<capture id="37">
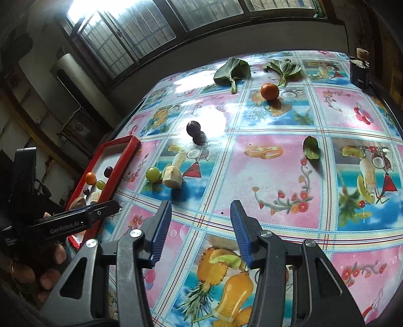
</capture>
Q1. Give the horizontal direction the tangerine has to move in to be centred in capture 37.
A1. left

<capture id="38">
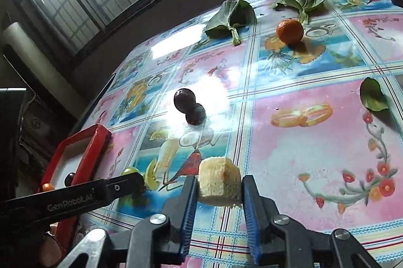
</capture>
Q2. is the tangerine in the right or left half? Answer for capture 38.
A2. right

